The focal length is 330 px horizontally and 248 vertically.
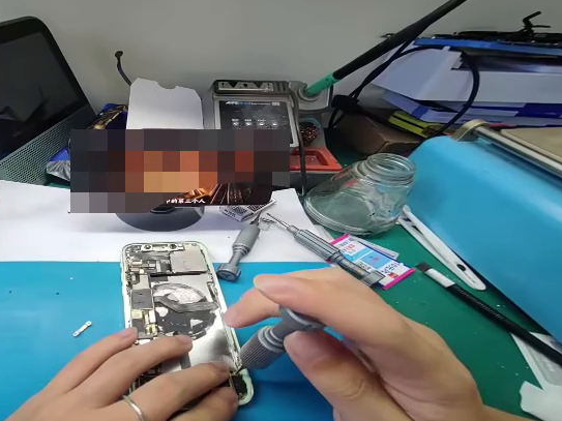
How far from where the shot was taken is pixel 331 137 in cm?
55.4

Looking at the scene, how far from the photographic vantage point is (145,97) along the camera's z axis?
32.5cm

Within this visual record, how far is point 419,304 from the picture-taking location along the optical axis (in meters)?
0.31

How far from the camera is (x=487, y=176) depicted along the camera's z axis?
0.34 m

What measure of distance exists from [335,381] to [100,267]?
0.579 ft

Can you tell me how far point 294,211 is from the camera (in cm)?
35.6

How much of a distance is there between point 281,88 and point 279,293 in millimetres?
289

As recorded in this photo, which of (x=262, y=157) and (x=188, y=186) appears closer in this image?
(x=188, y=186)

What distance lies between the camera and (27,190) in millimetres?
238

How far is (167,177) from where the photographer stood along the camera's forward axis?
0.879ft

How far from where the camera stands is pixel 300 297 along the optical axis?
0.13 m

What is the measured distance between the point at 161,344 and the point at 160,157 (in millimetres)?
190

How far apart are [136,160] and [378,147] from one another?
0.973ft

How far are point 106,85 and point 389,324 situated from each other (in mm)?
434

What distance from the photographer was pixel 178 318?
218mm

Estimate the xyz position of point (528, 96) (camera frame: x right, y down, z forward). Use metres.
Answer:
(0.229, -0.154, 0.464)

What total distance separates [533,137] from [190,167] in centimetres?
26.0

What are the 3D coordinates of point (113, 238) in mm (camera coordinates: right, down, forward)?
(-137, 32, 255)

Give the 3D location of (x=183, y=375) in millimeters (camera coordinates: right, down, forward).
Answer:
(-46, 112, 162)
